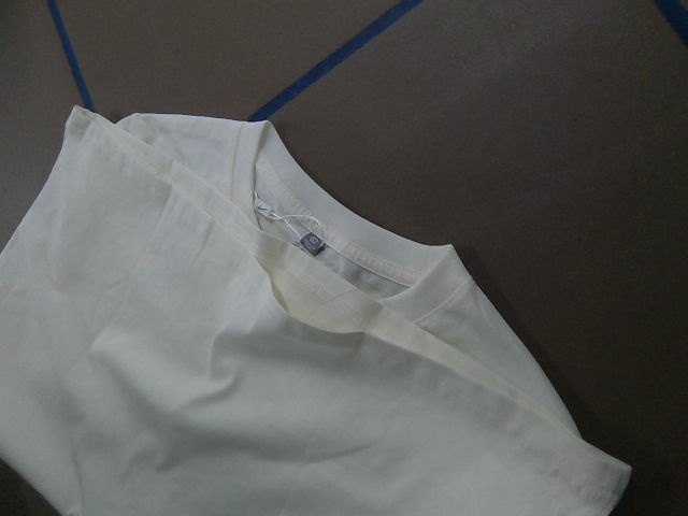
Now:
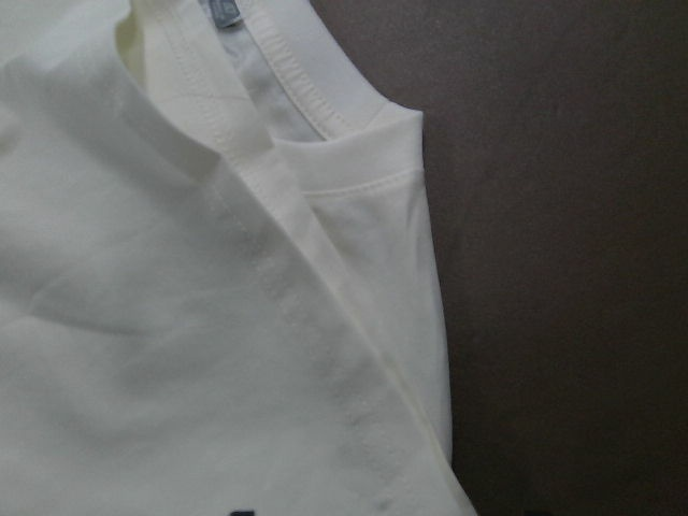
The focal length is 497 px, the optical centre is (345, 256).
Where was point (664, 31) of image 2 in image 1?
[531, 253]
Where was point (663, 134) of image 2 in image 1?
[530, 323]
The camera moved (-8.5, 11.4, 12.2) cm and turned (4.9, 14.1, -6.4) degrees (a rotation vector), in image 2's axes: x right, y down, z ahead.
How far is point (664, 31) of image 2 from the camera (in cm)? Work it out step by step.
In image 1: (531, 253)
Lens distortion: small
Without the rotation = (531, 253) rotated by (-4.9, -14.1, 6.4) degrees = (399, 308)
Parallax in y = 308 - 31 = 277 px
Pixels from centre = 308 - 256 = 52 px
Depth = (focal length * move down - pixels from centre * move ahead) / parallax = (497 * 11.4 - 52 * 12.2) / 277 = (5665.8 - 634.4) / 277 = 5031.4 / 277 = 18.2 cm
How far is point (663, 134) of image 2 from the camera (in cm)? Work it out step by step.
In image 1: (530, 323)
Lens distortion: small
Without the rotation = (530, 323) rotated by (-4.9, -14.1, 6.4) degrees = (392, 375)
Parallax in x = 392 - 663 = -271 px
Pixels from centre = 392 - 345 = 47 px
Depth = (focal length * move right - pixels from centre * move ahead) / parallax = (497 * (-8.5) - 47 * 12.2) / (-271) = (-4224.5 - 573.4) / (-271) = -4797.9 / (-271) = 17.7 cm
